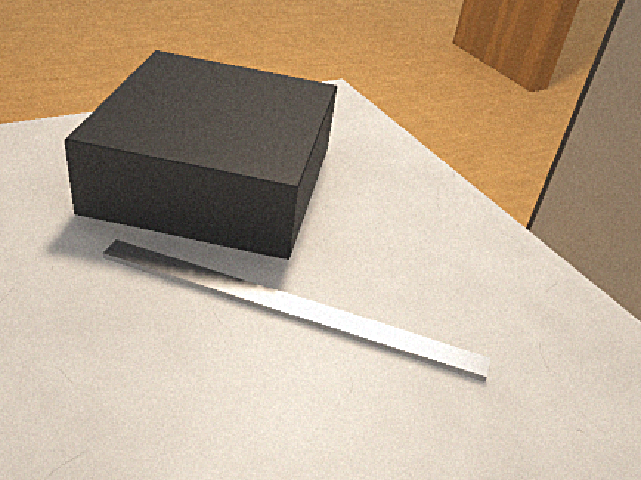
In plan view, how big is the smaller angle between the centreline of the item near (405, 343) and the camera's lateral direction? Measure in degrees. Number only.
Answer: 18
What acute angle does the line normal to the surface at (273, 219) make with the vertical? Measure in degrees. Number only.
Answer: 90
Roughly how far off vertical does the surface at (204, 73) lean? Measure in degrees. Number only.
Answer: 90
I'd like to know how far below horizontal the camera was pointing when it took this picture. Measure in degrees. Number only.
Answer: 37
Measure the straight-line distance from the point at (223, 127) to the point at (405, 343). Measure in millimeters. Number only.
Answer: 150
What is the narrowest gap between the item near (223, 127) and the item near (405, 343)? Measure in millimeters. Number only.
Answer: 16
